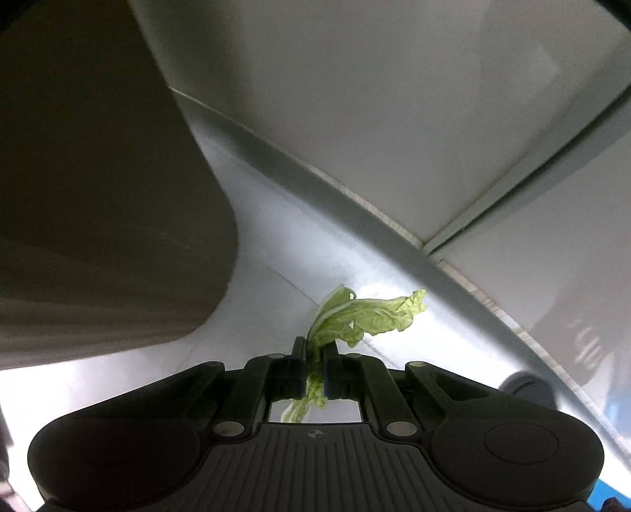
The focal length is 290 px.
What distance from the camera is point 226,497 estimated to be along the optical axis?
1.50 inches

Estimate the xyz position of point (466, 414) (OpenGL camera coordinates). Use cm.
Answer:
(3.6, -3.4, -5.9)

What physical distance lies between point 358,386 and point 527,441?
0.059m

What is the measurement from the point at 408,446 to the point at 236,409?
42 millimetres

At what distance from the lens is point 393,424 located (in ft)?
0.203

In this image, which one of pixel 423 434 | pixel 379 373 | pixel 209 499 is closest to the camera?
pixel 209 499

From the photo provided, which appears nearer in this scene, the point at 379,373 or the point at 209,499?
the point at 209,499

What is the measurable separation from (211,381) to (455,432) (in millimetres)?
67

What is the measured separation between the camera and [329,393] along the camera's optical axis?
97 mm

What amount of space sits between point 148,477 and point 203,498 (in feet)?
0.038

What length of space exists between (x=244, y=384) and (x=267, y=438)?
0.027 metres

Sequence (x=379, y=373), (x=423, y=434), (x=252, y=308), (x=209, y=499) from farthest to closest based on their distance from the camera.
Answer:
(x=252, y=308)
(x=379, y=373)
(x=423, y=434)
(x=209, y=499)

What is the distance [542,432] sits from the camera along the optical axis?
4.6cm

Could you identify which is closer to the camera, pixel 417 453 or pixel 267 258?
pixel 417 453

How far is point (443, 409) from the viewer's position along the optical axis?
6.3cm

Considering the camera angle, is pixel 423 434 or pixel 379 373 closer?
pixel 423 434

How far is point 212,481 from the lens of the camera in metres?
0.041

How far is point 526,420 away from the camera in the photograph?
5.2 cm

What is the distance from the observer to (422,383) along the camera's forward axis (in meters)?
0.079

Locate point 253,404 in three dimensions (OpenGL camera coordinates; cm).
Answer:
(-1.6, -3.3, -7.0)

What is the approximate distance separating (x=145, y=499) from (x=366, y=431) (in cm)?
4.7

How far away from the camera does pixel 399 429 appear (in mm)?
60

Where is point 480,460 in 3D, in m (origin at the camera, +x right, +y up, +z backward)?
(0.032, -0.037, -0.043)
